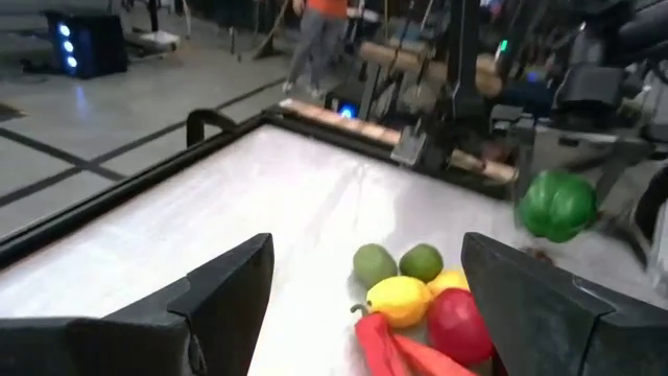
will need to grip the yellow lemon located at (400,297), how wide is it
(Unit: centimeters)
About 5.3 cm.
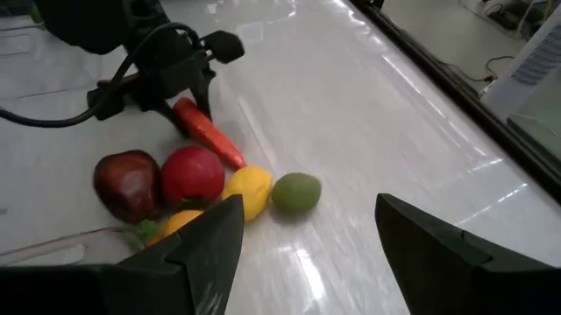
will need to grip the green lime located at (296,189), how wide is it
(Unit: centimeters)
About 5.3 cm.
